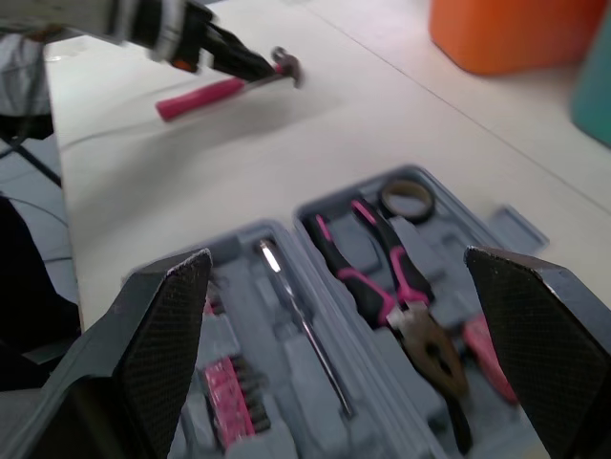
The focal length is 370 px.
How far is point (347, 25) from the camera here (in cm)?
54.0

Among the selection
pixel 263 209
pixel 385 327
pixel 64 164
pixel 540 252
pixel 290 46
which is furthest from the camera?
pixel 290 46

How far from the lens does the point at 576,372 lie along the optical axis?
0.062 m

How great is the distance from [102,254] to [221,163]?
5.22 inches

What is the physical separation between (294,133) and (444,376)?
267 millimetres

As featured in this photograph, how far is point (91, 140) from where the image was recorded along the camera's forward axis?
405 mm

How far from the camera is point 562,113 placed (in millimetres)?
371

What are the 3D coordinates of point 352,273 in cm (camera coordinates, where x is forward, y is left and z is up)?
(24.9, -3.1, -2.7)

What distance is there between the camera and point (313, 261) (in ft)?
0.843

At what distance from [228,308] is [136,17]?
0.259m

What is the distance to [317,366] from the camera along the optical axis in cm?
21.5

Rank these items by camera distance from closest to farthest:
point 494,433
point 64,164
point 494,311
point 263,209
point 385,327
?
point 494,311 < point 494,433 < point 385,327 < point 263,209 < point 64,164

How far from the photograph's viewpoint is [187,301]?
0.271 ft

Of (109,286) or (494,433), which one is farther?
(109,286)

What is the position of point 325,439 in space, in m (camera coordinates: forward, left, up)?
(0.191, -0.009, -0.107)

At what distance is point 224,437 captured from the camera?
0.629ft

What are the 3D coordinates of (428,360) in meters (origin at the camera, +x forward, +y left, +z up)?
(0.210, -0.069, -0.072)

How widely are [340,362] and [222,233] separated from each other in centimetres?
14.5

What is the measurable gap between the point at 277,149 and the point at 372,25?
0.302m

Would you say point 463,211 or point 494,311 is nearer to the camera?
point 494,311

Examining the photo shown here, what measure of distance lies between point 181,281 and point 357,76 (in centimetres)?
42.2

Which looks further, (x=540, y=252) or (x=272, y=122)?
(x=272, y=122)

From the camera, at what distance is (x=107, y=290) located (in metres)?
0.281
